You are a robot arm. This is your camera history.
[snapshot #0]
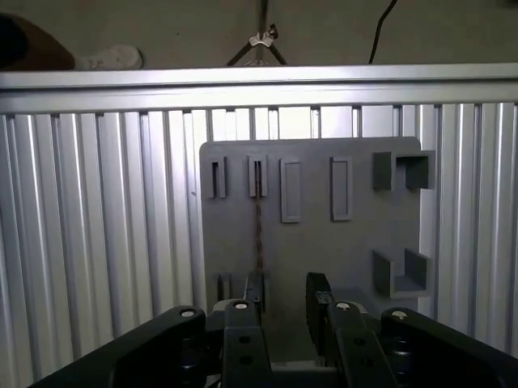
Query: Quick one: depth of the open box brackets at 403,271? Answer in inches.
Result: 12 in.
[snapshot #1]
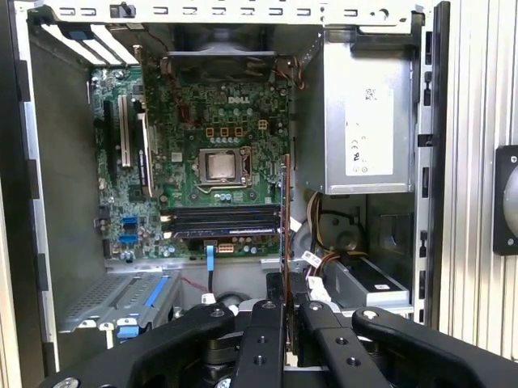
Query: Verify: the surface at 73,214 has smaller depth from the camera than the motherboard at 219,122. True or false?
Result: True.
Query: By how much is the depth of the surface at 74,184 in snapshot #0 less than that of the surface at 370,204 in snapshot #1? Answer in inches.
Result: 5 in.
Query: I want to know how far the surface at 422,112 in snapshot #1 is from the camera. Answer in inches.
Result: 11 in.
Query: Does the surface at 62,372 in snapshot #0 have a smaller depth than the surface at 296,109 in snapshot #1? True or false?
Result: True.
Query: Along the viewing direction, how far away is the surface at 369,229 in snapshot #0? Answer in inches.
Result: 12 in.
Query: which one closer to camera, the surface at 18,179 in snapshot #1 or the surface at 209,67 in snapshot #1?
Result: The surface at 18,179 in snapshot #1.
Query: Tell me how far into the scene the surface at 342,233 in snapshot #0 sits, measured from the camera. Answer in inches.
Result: 12 in.
